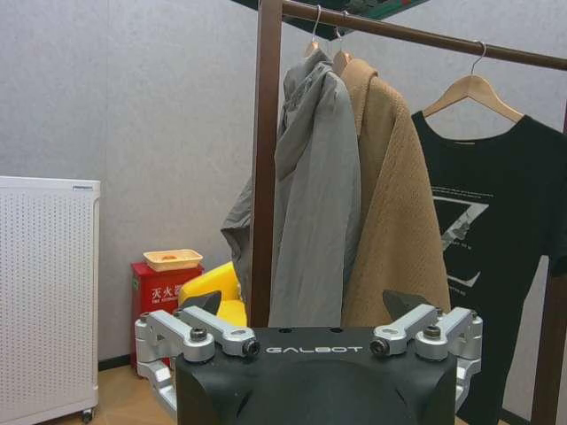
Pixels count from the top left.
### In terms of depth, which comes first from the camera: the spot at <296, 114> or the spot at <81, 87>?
spot at <296, 114>

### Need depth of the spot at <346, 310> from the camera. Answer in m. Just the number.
0.46

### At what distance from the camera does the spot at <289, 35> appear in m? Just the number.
2.38

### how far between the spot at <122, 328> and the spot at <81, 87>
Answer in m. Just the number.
1.31

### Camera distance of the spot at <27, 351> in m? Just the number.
1.39

